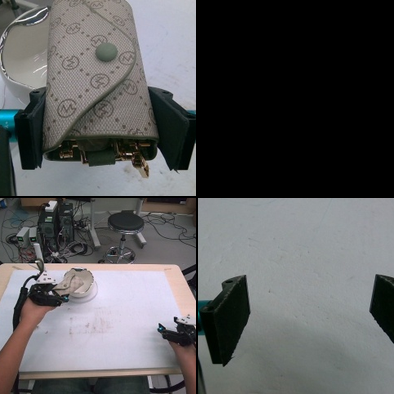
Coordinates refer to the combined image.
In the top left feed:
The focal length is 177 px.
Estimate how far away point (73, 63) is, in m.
0.097
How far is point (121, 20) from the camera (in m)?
0.119
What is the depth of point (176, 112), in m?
0.078
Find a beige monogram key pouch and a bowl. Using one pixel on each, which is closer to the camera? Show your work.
Beige monogram key pouch: at (96, 77), depth ≈ 9.2 cm
Bowl: at (22, 61), depth ≈ 23.9 cm
Depths: 9.2 < 23.9
Answer: beige monogram key pouch
